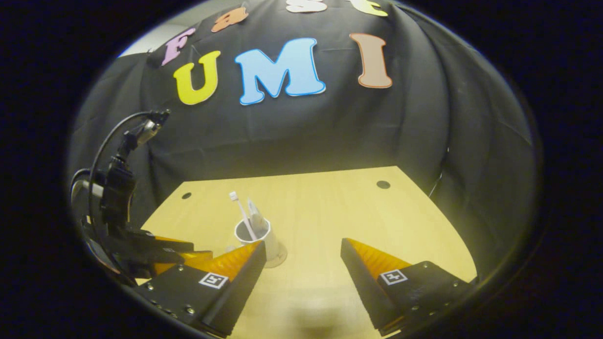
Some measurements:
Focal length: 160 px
### Point [245, 191] to point [410, 84], how far (m)?
0.823 m.

### Point [324, 126] to point [338, 59], how far (m)?
0.316 m.

### Point [376, 78] to point [309, 173], how far (m)?
0.527 m.

### What distance separates point [324, 126] from the camera (m)?
0.568 m.

### Is point [410, 84] further away from the camera than point [371, 268]? Yes or no?
Yes.

### Is the separation between point [338, 59] and the camera under 0.9 m? Yes or no?
Yes.

### Depth-wise, which is further back, point [309, 173] or point [245, 191]?
Point [309, 173].

### Where along the depth axis is point [376, 78], counting from the camera (m)?
0.445 m.

